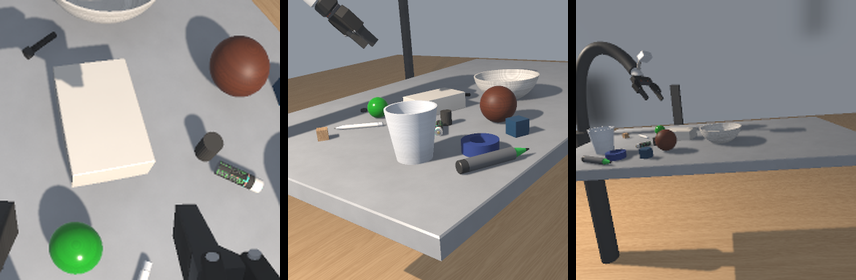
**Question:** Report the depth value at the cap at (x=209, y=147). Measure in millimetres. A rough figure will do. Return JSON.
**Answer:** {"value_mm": 317}

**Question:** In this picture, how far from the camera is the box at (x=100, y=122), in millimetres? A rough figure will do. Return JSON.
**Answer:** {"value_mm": 297}

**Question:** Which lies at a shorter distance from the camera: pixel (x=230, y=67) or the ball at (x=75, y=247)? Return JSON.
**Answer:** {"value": "ball at (x=75, y=247)"}

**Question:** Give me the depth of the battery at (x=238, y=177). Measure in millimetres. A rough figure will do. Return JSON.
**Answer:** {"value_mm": 324}

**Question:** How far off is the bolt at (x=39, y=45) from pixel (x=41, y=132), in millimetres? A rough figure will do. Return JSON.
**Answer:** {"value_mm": 100}

